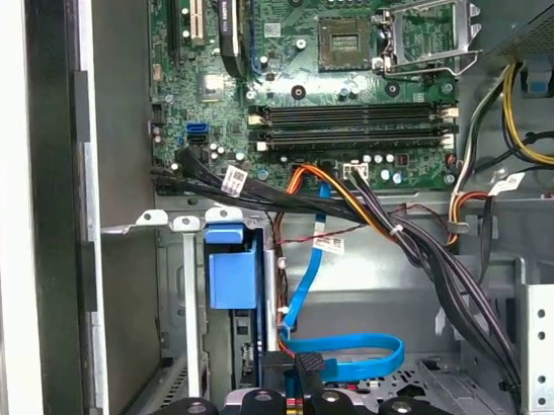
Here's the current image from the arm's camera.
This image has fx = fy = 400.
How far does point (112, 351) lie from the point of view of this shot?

approx. 22.6 centimeters

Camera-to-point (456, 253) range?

approx. 30.0 centimeters

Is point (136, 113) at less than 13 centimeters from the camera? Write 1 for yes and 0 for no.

0

